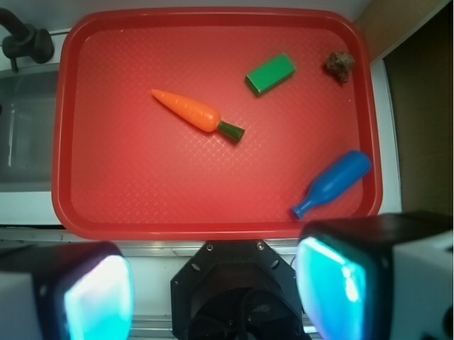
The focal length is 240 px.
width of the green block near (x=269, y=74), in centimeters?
3.1 cm
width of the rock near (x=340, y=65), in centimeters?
3.4 cm
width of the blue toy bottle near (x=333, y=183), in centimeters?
3.5 cm
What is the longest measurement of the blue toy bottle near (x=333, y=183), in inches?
4.3 in
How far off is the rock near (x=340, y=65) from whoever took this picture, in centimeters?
28.6 cm
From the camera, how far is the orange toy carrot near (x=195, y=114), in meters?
0.280 m
